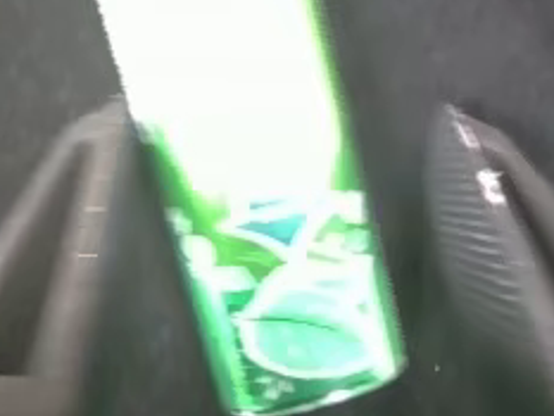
How long would a straight line from pixel (502, 376) to the small green pack seen at (236, 124) be?
Answer:
0.05 m
Can you estimate how far pixel (8, 91) is from pixel (429, 217)?
Answer:
0.07 m
What's the z-distance of the small green pack seen at (236, 124) from the camera?
Answer:
0.11 m
I'd like the distance from the camera to pixel (429, 217).
Answer:
0.13 m
Pixel (312, 148) to pixel (238, 158), how far?
Answer:
0.01 m
